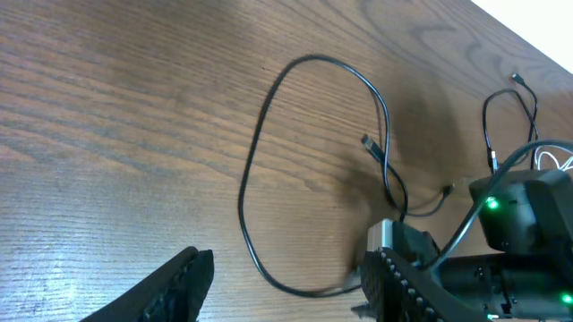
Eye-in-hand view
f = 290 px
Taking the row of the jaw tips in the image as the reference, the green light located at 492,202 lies above it.
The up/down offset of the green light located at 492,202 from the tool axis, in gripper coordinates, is 6.7 centimetres down.
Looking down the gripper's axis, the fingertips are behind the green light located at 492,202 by 13.4 centimetres.
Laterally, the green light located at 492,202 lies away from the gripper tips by 17.4 centimetres to the right.
